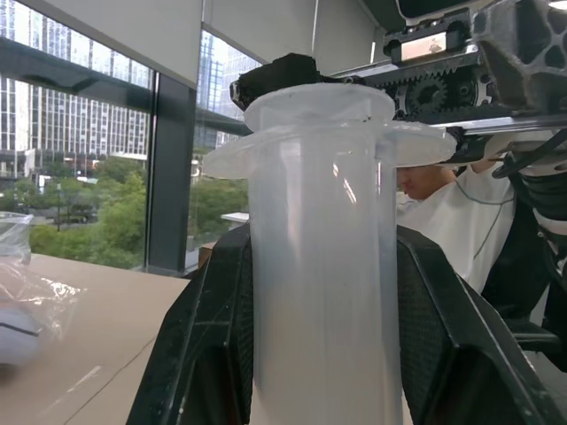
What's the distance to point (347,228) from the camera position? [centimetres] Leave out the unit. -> 7.5
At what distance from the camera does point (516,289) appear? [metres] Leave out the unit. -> 0.879
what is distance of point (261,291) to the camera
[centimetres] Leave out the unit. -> 8.2
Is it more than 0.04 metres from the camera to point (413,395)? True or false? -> True.
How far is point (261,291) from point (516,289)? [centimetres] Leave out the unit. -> 101.2
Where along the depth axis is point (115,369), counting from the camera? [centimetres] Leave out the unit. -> 34.5
